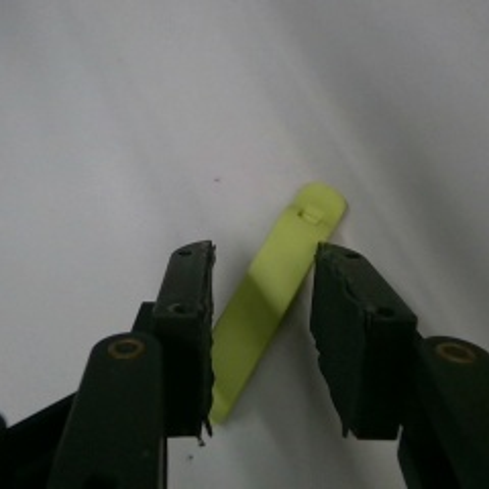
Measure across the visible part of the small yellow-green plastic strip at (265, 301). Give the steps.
Physical size: about 1.3 cm
Edge pixels: (239, 286), (285, 312)
Size in pixels = sqrt((285 - 239)^2 + (312 - 286)^2) = 53 px
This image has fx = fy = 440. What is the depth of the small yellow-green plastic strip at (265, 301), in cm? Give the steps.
Depth = focal length * physical size / size in pixels = 440 * 1.3 / 53 = 10.8 cm
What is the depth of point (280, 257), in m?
0.110
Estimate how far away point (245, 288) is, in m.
0.107
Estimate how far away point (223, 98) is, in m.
0.134
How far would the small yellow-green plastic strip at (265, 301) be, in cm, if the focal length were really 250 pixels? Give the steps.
Depth = focal length * physical size / size in pixels = 250 * 1.3 / 53 = 6.1 cm
